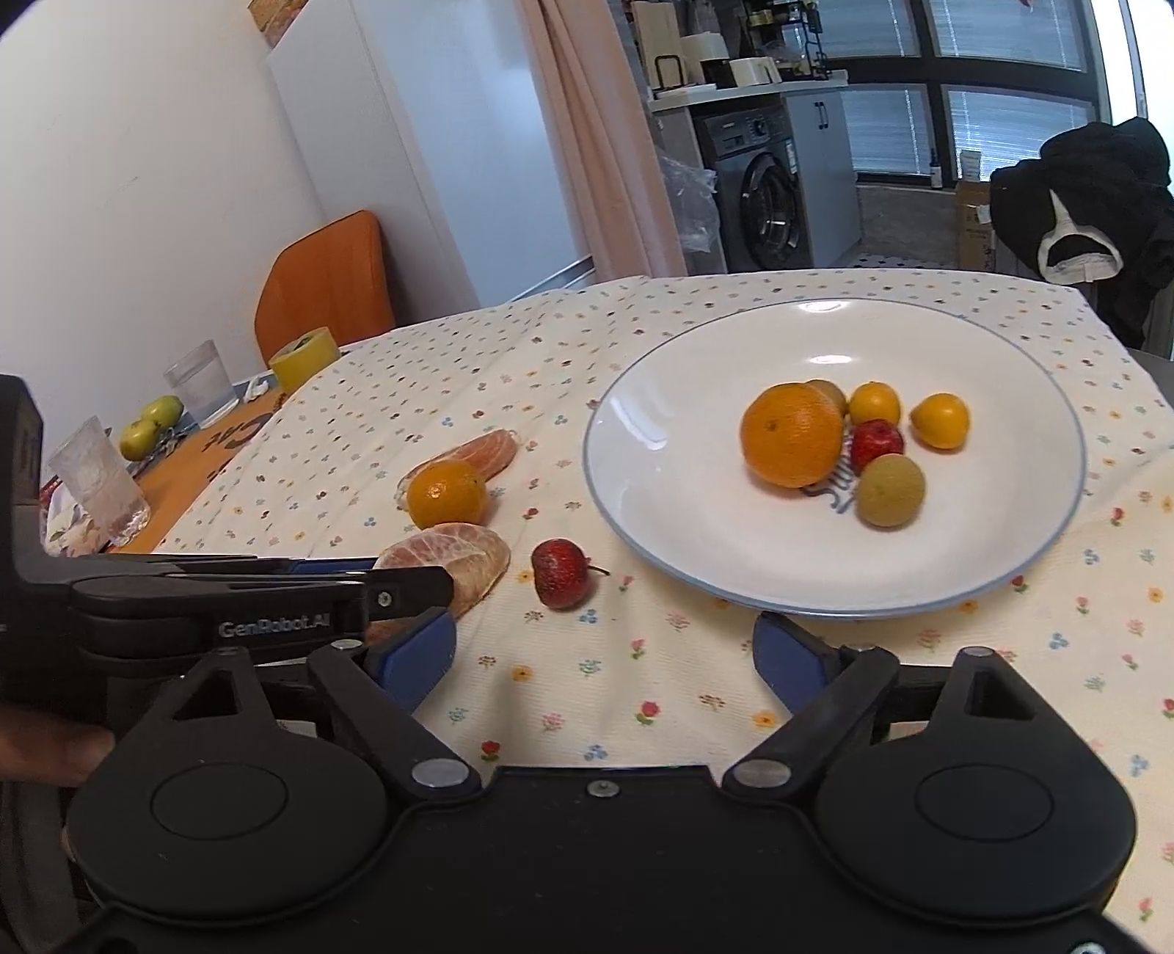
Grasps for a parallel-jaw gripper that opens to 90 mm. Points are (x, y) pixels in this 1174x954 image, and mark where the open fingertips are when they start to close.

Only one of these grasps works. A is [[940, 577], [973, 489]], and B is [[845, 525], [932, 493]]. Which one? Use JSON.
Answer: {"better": "B", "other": "misses"}

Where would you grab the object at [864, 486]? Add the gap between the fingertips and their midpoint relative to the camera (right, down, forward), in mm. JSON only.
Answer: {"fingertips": [[803, 522], [963, 489]], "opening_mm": 68, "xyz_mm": [107, 8, 186]}

